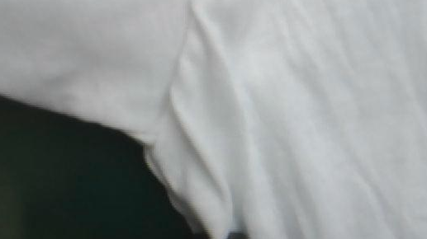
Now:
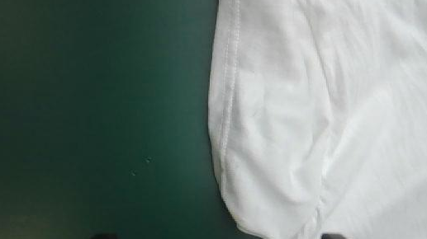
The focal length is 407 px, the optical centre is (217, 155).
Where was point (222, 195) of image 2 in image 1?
out of view
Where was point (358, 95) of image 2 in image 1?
out of view
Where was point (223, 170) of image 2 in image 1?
out of view
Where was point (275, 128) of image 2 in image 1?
out of view
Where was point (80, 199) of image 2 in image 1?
out of view
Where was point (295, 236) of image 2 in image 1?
out of view
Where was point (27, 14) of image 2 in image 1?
out of view
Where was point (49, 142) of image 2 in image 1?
out of view
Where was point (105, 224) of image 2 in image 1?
out of view
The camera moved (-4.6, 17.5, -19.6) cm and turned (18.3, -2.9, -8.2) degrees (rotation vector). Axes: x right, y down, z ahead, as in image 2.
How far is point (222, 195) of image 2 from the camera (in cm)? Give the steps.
Same point in image 1: out of view, so can't triangulate
Estimated depth ≈ 27.5 cm
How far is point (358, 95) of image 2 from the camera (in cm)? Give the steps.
Same point in image 1: out of view, so can't triangulate
Estimated depth ≈ 29.5 cm
